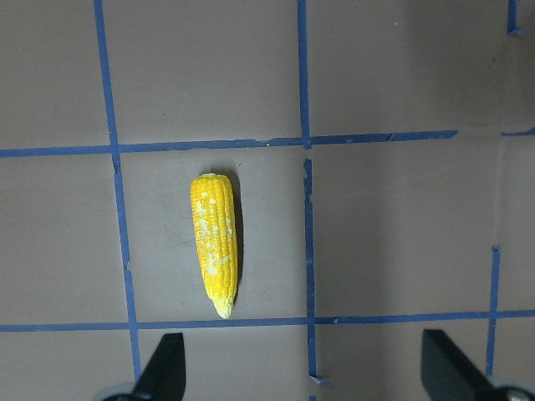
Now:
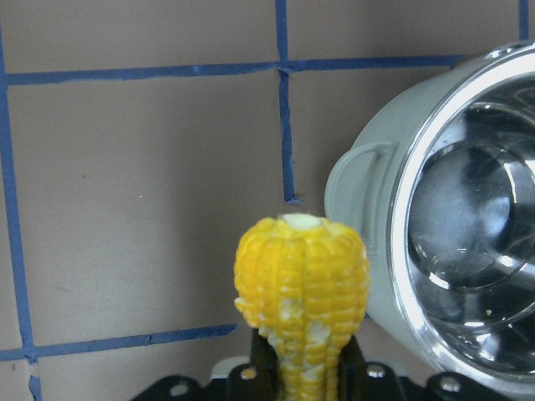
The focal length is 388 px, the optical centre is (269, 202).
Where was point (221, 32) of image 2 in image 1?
out of view
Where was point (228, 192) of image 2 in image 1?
[463, 23]
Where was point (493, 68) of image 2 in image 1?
out of view
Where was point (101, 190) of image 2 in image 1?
[367, 17]
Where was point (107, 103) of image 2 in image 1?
out of view
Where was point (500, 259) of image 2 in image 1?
out of view
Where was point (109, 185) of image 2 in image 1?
[373, 13]
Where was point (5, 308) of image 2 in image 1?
[290, 107]
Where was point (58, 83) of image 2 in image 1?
out of view
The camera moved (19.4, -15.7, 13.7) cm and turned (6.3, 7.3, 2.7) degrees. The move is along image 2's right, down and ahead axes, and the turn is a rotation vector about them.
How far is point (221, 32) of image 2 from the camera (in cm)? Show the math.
Same point in image 1: out of view, so can't triangulate
Estimated depth ≈ 34.7 cm
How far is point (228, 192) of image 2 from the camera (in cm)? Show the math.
Same point in image 1: (463, 23)
Lens distortion: small
Corrected for the turn = (463, 23) rotated by (-6.3, -7.3, -2.7) degrees = (391, 73)
Parallax in x = 391 − 228 = 163 px
Pixels from centre = 391 − 269 = 122 px
Depth = (focal length × move right − pixels from centre × move ahead) ÷ parallax = (388 × 19.4 − 122 × 13.7) ÷ 163 = (7527.2 − 1671.4) ÷ 163 = 5855.8 ÷ 163 = 35.9 cm
